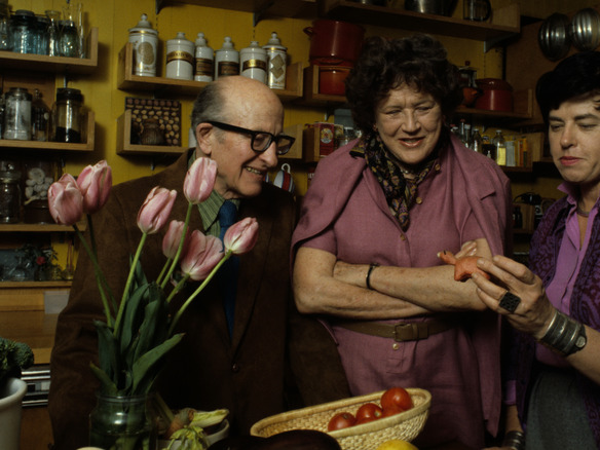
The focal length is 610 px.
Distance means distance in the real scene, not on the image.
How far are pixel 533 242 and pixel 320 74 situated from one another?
1.92 metres

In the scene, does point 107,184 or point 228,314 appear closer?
point 107,184

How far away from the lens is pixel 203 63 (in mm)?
3191

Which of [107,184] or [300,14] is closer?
[107,184]

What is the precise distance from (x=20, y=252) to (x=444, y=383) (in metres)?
2.35

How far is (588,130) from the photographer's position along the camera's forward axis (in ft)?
5.20

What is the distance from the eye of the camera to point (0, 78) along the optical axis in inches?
120

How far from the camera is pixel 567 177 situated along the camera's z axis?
1626mm

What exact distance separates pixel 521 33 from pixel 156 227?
406cm

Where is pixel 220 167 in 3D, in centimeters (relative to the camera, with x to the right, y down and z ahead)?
(-21, -15, 158)

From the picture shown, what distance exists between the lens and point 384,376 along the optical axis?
162cm

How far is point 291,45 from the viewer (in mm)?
3722

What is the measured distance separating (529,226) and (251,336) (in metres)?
2.99

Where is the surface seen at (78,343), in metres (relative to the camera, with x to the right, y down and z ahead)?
(-0.43, 0.23, 1.18)

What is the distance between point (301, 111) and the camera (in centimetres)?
373

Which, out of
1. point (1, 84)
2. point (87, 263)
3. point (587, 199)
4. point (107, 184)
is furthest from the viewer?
point (1, 84)

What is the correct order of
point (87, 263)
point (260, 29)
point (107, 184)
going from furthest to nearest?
point (260, 29), point (87, 263), point (107, 184)

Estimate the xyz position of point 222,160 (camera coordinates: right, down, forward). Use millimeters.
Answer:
(-200, -165, 1578)

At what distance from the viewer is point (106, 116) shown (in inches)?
130

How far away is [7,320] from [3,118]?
940 millimetres

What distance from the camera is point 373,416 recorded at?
1.07 m

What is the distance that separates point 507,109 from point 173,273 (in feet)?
11.6

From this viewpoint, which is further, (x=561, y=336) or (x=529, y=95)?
(x=529, y=95)
